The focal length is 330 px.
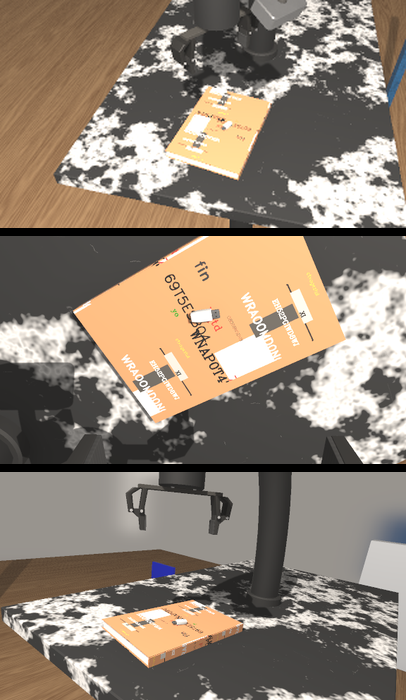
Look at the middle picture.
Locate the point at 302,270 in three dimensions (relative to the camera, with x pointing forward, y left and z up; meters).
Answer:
(0.277, -0.084, 0.067)

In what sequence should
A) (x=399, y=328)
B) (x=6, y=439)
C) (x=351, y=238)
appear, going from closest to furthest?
(x=351, y=238) → (x=399, y=328) → (x=6, y=439)

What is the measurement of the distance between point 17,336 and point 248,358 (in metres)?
0.235

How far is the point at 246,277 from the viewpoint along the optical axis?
11.07 inches

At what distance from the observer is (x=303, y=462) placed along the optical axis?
0.385 metres

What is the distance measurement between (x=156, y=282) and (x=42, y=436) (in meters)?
0.244

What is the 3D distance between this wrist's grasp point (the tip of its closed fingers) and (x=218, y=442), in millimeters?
222

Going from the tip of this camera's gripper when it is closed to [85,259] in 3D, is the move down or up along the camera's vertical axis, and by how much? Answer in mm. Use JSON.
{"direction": "up", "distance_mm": 134}

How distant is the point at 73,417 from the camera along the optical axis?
375 mm

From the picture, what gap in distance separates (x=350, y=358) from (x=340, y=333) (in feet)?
0.139

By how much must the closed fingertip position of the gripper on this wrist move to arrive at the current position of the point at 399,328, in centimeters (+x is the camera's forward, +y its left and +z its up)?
(14.6, -18.1, 7.2)

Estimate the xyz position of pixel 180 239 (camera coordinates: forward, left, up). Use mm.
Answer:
(287, 20, 97)

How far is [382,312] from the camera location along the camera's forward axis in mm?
305

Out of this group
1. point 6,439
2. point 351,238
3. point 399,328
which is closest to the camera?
point 351,238

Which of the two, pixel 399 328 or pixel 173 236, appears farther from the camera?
pixel 399 328

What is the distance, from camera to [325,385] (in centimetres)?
34.0

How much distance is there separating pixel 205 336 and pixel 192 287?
0.158 ft

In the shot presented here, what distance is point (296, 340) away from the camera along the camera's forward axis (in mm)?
304

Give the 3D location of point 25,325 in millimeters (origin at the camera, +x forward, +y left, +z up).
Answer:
(329, 178, 24)

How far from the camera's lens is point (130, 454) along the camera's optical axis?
1.293ft

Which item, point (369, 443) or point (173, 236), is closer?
point (173, 236)

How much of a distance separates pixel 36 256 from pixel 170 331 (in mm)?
139

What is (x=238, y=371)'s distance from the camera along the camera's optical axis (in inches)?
12.61

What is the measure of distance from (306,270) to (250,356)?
9.3cm

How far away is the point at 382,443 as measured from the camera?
368mm

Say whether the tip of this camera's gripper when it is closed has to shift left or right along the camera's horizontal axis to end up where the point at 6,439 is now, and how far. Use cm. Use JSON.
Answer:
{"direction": "left", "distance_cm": 22.5}

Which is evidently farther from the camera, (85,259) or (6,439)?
(6,439)
